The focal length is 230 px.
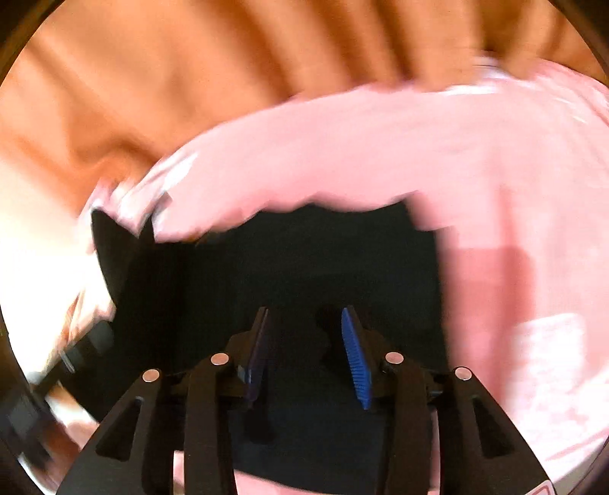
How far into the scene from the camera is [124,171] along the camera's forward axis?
0.421 m

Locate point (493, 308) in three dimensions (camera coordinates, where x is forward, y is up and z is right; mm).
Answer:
(120, -39, 129)

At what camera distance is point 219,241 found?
21.6 cm

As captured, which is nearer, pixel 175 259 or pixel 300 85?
pixel 175 259

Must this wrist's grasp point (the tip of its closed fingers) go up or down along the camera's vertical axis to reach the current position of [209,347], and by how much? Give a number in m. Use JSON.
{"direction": "down", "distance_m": 0.041}

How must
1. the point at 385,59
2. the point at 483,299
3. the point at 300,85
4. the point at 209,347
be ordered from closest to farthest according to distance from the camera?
the point at 483,299
the point at 209,347
the point at 385,59
the point at 300,85

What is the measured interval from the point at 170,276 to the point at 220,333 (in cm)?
8.8

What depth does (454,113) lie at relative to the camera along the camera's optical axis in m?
0.198

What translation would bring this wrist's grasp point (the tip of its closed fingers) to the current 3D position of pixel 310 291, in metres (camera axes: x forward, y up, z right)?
(0.034, 0.009, 0.003)

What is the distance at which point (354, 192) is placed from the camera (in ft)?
0.661

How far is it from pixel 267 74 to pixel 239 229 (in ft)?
0.940

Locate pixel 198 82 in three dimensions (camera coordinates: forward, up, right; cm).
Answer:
(29.0, 28.7, -17.9)

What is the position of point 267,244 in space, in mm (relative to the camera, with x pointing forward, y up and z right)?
(197, 7, -31)

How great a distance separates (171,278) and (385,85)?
0.365m

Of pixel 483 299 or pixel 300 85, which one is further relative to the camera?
pixel 300 85

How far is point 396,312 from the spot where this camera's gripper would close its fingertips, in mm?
58

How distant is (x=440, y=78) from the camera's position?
8.70 inches

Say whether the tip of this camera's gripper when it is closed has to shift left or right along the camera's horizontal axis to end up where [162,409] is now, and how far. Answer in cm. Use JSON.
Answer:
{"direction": "left", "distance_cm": 4.5}

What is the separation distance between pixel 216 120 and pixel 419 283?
424 mm

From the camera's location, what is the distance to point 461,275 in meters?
0.139

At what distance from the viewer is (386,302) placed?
14.5 cm

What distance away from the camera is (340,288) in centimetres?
15.9

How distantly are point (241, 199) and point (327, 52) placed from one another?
10.07 inches

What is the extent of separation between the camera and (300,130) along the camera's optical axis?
0.890 ft

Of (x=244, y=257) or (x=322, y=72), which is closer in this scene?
(x=244, y=257)

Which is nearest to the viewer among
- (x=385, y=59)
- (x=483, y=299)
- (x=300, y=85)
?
(x=483, y=299)

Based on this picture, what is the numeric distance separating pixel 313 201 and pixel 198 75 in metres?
0.313
